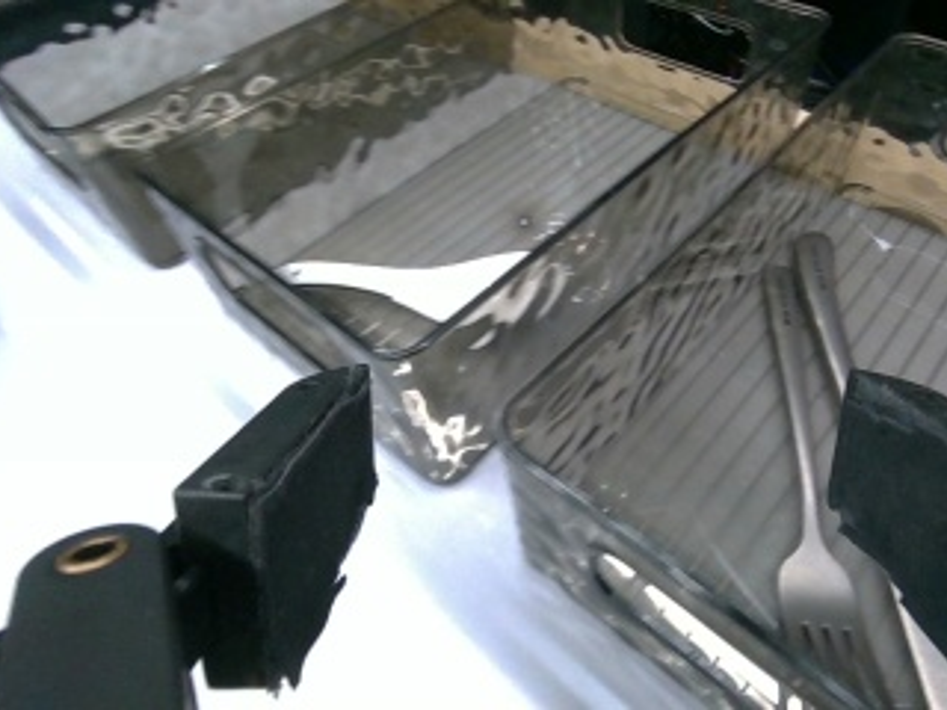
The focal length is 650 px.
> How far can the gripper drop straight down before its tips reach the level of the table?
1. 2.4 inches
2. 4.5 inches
2
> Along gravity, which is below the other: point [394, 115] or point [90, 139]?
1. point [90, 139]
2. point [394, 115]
2
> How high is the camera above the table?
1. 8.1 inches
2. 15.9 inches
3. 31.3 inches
1
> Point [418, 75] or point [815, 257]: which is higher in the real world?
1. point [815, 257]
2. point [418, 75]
2
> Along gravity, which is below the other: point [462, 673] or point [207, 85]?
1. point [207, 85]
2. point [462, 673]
2
